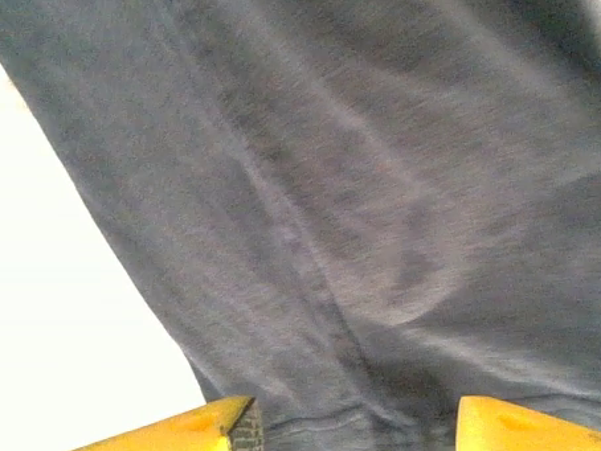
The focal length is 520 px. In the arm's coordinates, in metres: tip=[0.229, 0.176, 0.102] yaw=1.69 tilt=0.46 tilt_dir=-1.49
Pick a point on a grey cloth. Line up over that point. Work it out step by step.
Grey cloth: at (332, 121)
Spot straight below the gripper: (484, 224)
Gap right in the picture ≈ -0.055 m
Gap up in the picture ≈ 0.029 m
Picture right, in the arm's axes = (cos(yaw), sin(yaw)) = (cos(1.69), sin(1.69)) = (-0.119, 0.993)
Picture up, in the arm's axes = (-sin(yaw), cos(yaw)) = (-0.993, -0.119)
Move = gap right * picture right + gap up * picture up = -0.055 * (-0.119, 0.993) + 0.029 * (-0.993, -0.119) = (-0.022, -0.058) m
Goal = tip + move = (0.229, 0.176) + (-0.022, -0.058) = (0.207, 0.118) m
Length of the move = sqrt((-0.022)^2 + (-0.058)^2) = 0.062 m
Lined up before the move (within 0.02 m)? 0.062 >= 0.02, so no
